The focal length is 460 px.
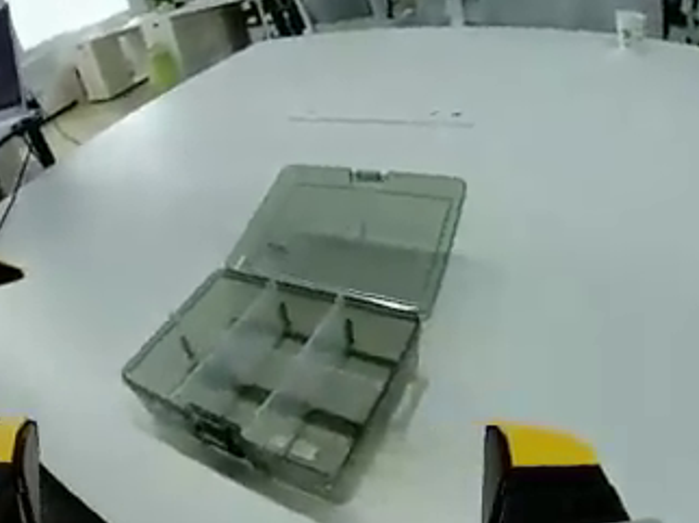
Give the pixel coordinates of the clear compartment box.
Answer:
(291, 324)

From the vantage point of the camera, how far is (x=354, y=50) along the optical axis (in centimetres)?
99.7

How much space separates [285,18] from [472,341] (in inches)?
163.47

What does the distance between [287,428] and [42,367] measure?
0.243 meters

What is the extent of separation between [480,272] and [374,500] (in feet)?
0.667

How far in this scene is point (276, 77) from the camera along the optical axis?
92.6cm

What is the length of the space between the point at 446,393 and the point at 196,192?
41.1 cm

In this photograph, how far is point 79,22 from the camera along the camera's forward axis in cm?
381.1

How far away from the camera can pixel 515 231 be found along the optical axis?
402 mm

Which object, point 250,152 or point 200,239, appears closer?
point 200,239

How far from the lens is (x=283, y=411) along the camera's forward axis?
0.840 ft

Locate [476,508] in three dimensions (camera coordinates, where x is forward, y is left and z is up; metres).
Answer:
(0.222, -0.077, -0.136)

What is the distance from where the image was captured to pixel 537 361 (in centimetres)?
29.2

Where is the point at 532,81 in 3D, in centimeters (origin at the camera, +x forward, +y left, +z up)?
(68.9, -32.3, 28.9)

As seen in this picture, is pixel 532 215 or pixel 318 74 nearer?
pixel 532 215

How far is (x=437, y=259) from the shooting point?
1.033 feet

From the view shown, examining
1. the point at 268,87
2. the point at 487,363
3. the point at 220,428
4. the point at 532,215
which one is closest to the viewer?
the point at 220,428

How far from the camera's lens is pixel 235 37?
4113 millimetres
